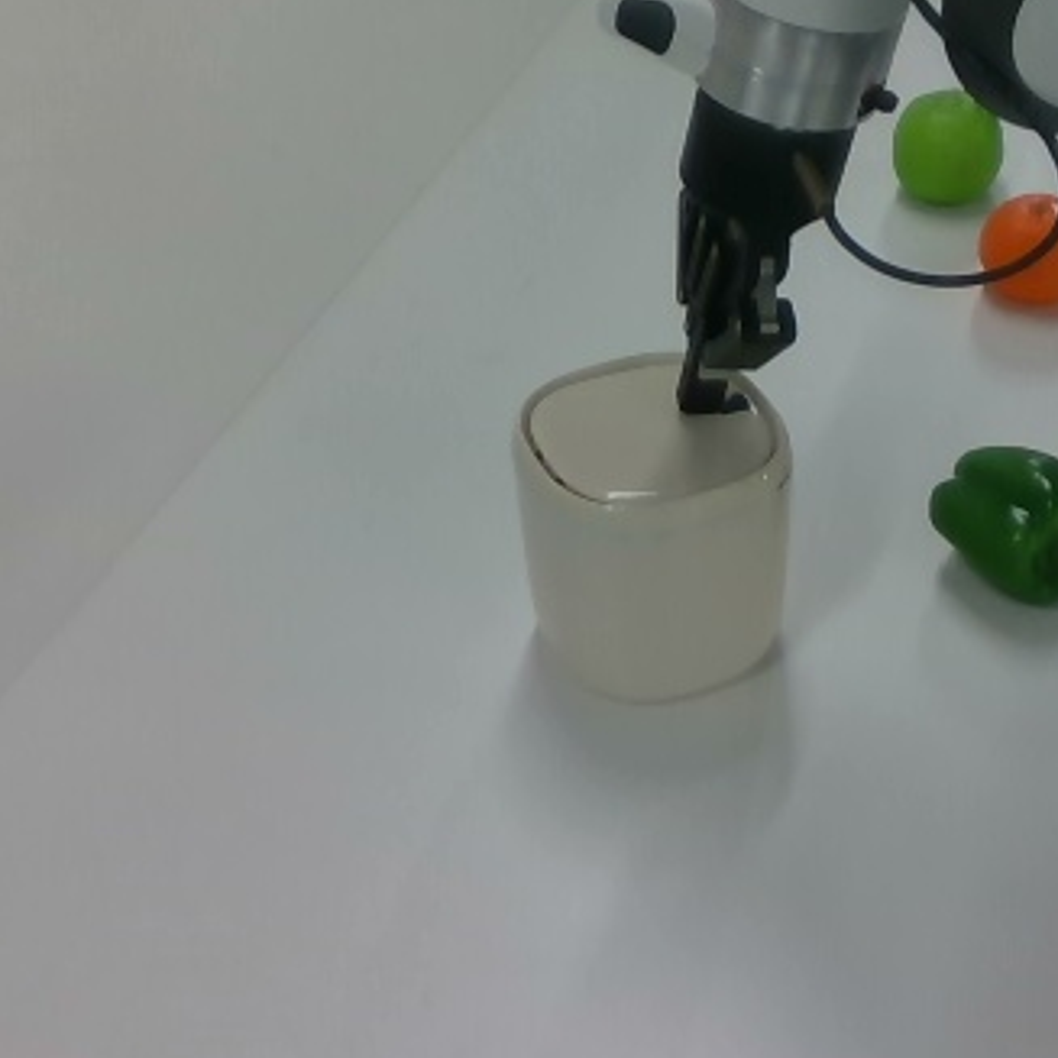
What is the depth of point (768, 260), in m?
0.898
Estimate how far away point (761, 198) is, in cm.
87.6
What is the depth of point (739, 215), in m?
0.884
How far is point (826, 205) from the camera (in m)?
0.893
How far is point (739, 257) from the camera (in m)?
0.904
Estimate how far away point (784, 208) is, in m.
0.880
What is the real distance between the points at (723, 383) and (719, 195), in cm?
11.9
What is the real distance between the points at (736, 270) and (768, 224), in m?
0.032
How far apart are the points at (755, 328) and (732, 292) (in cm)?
3.2
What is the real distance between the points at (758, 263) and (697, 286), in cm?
6.0
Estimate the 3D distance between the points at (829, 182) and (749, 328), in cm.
7.4
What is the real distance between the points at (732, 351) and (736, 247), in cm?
4.8
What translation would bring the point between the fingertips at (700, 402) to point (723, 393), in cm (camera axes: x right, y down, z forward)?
1.0, -0.5, -2.0
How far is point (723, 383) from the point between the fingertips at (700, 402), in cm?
2.7
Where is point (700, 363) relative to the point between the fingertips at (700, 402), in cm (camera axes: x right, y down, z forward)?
-0.2, -1.9, -2.5
